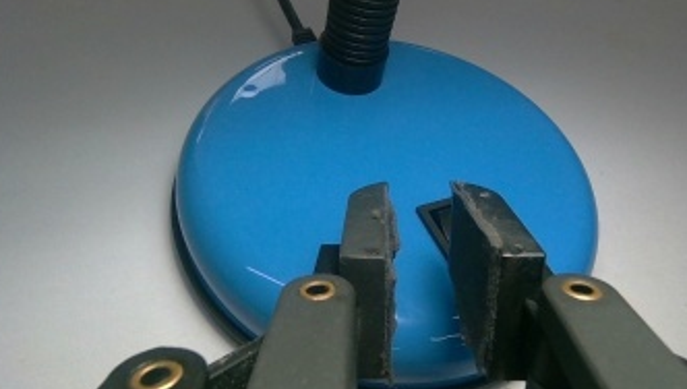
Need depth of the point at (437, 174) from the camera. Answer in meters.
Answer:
0.14 meters
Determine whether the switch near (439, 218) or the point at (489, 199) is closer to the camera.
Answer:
the point at (489, 199)
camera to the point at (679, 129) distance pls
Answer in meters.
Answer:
0.21 meters
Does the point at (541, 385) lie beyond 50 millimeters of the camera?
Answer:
yes
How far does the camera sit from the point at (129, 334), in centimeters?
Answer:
12 centimeters
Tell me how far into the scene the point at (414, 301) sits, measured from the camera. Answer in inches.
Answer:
4 inches
